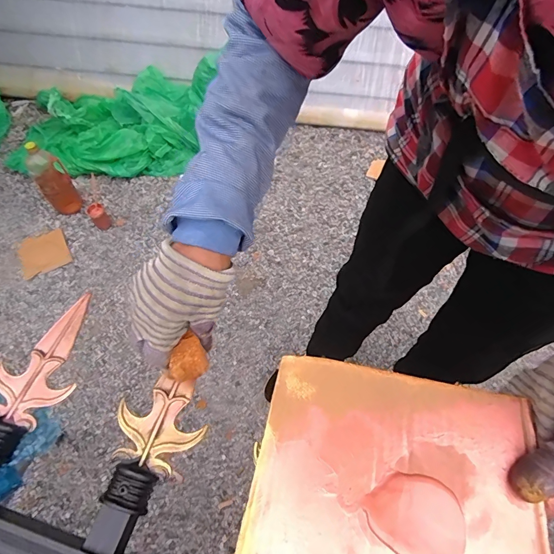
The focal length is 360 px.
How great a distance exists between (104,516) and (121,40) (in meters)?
1.623

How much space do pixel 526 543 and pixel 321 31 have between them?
34.7 cm

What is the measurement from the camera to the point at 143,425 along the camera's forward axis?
13.06 inches

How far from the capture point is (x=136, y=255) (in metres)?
1.177

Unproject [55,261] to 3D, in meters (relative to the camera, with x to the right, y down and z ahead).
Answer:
(-0.701, -0.048, 1.148)

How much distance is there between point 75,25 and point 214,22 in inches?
20.72

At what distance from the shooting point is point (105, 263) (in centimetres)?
114.7

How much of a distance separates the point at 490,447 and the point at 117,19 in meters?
1.712

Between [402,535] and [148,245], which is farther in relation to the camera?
[148,245]

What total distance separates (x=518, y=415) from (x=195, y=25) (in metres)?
1.599

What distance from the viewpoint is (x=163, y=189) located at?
1.323 metres

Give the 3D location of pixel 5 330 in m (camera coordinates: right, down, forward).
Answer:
(-0.776, 0.152, 1.037)

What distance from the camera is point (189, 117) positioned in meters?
1.335

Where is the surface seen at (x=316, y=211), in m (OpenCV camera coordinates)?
(0.141, -0.234, 1.294)

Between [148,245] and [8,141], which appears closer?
[148,245]

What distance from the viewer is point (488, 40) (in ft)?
0.616

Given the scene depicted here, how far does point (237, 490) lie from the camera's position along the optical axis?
0.863 metres

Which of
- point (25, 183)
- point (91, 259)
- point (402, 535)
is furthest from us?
point (25, 183)

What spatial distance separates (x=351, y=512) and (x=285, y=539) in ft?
0.144

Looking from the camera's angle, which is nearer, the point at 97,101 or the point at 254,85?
the point at 254,85

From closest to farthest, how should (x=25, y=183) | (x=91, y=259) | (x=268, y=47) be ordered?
(x=268, y=47) < (x=91, y=259) < (x=25, y=183)

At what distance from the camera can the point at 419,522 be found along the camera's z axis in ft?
0.730

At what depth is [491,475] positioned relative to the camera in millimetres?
234
